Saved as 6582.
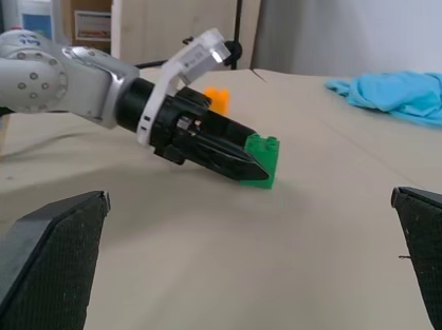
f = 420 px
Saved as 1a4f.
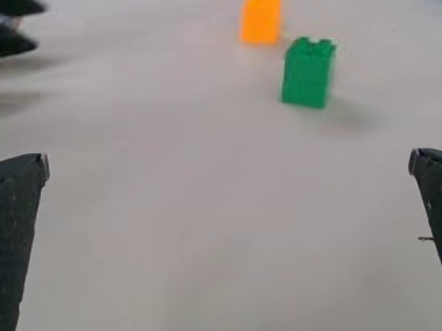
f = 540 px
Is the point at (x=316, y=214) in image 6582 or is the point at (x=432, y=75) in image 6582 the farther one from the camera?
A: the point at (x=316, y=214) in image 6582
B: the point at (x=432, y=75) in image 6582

B

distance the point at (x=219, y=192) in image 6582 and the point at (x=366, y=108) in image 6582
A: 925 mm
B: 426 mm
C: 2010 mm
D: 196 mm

B

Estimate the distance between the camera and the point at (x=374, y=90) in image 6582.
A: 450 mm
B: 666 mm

B

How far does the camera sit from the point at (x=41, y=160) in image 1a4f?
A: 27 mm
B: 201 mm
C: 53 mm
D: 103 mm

D

